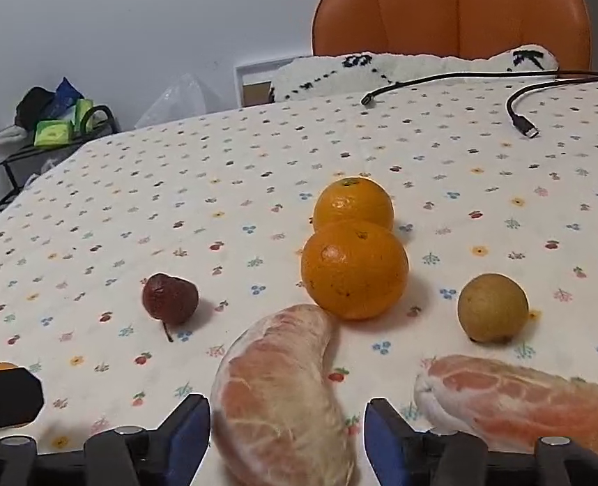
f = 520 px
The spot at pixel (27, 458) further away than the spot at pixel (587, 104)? no
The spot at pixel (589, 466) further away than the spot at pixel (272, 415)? no
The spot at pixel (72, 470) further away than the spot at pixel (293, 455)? no
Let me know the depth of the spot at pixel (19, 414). Depth: 5.5 inches.
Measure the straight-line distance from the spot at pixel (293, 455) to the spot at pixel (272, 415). Close to 0.5 inches.
